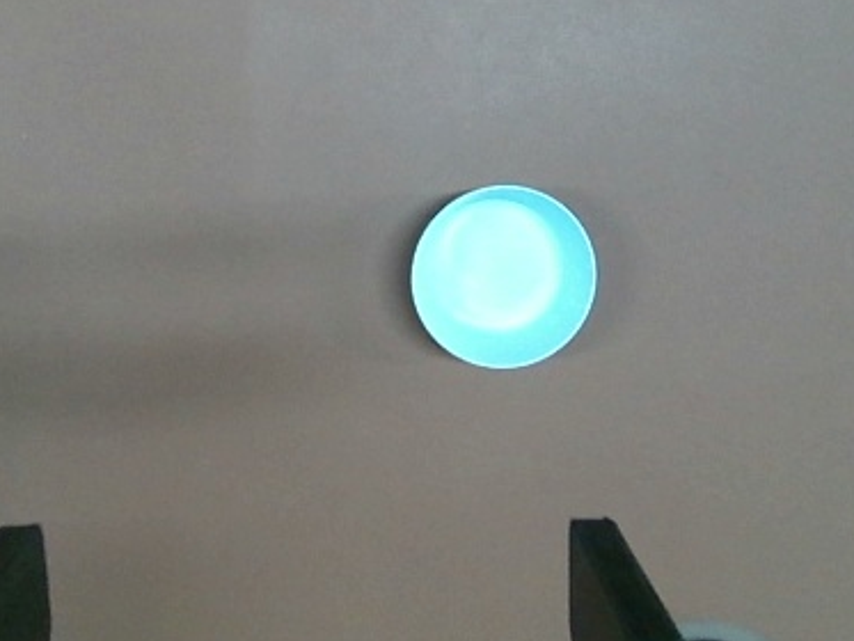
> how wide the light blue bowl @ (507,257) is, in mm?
My estimate is 120 mm.
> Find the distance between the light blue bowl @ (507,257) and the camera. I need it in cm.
Roughly 60.4 cm from the viewpoint.
